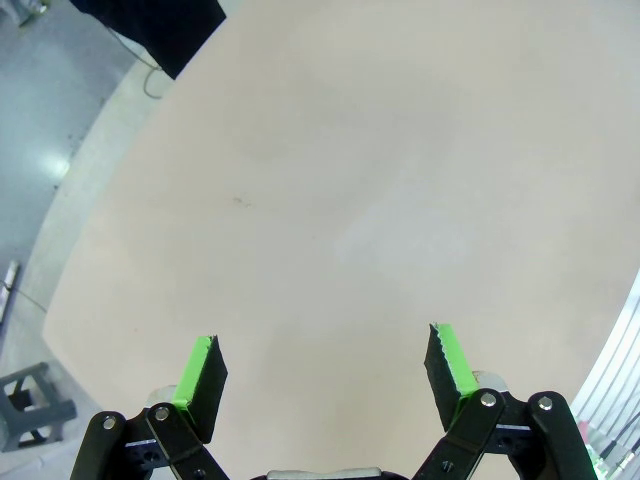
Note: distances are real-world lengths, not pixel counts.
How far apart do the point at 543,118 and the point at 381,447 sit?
410mm

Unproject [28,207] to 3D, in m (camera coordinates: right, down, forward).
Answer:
(-1.557, -0.202, 1.486)

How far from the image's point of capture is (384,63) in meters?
0.377

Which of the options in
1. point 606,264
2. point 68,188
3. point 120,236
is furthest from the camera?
point 68,188

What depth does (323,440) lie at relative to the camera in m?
0.346

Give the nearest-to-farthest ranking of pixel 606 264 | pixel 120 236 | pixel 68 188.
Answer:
pixel 606 264
pixel 120 236
pixel 68 188

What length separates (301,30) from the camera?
0.395m

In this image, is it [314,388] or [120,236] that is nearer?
[314,388]

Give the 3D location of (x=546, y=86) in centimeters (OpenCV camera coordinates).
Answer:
(27.6, -19.3, 35.0)

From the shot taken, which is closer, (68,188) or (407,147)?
(407,147)

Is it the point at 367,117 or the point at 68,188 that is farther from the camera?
the point at 68,188

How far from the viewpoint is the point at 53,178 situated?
1.480 meters

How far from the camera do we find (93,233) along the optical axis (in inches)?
15.92

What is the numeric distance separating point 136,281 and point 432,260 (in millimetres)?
333

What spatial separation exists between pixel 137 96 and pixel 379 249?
1591 millimetres

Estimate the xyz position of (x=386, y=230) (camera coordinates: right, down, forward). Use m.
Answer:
(0.067, -0.015, 0.360)

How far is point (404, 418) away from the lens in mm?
338

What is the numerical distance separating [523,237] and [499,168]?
0.255ft

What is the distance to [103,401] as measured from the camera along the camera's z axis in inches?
15.07

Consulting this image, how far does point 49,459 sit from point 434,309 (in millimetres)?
2313

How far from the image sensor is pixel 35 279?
4.907 ft

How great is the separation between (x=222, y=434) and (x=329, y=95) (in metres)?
0.399

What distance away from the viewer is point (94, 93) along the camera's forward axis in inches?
58.40
